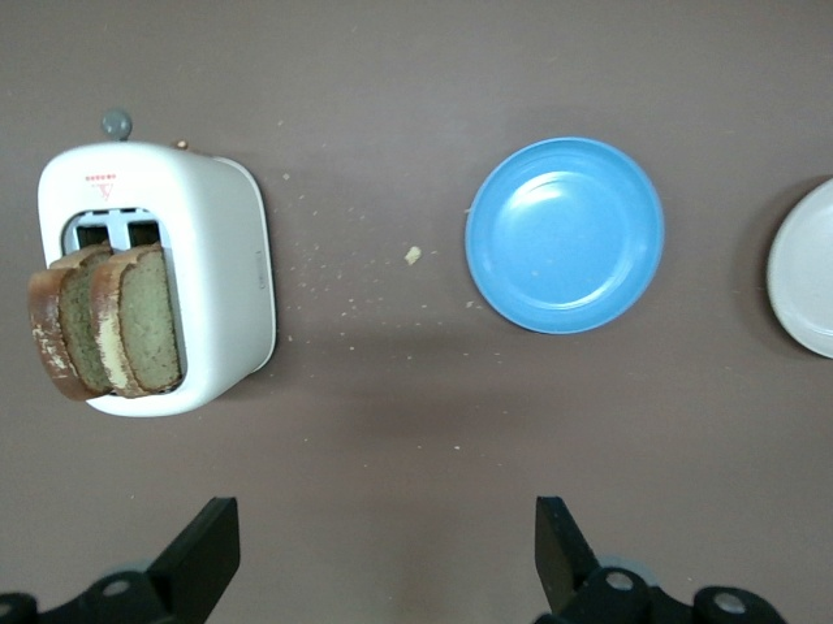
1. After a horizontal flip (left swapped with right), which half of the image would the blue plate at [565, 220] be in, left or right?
left
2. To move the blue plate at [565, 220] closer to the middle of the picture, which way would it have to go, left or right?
left
